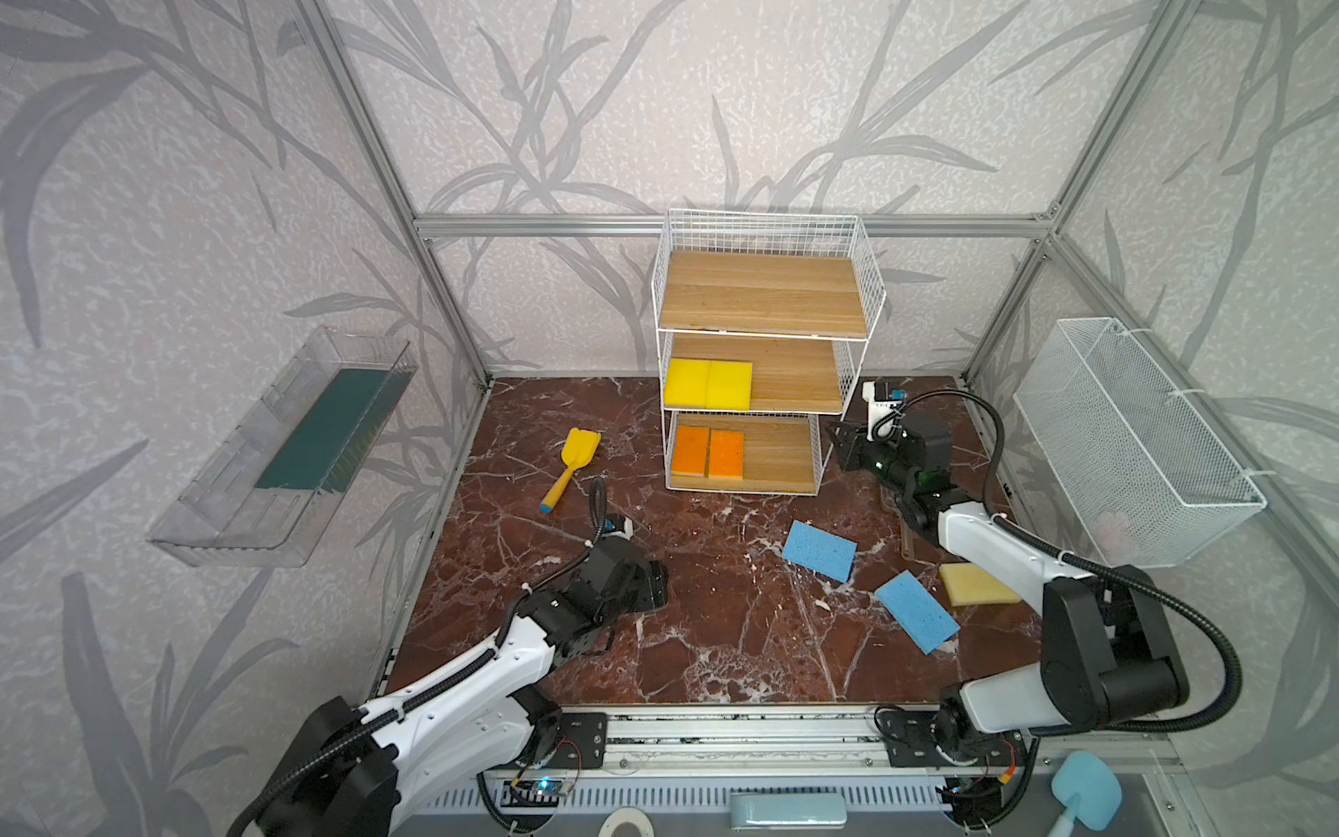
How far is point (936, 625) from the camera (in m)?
0.854
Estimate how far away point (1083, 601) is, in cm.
44.8
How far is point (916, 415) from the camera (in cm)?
71.2
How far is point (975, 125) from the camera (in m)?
0.858
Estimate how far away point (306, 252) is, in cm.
74.1
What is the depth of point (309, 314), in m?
0.748
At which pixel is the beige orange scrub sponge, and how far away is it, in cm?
(688, 455), 106.0 cm
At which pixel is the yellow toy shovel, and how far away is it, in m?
(577, 450), 1.090 m
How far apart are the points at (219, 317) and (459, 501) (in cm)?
51.3
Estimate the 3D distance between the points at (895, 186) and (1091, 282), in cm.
36.9
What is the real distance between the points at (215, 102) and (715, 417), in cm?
88.5
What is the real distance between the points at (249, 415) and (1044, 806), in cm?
116.7
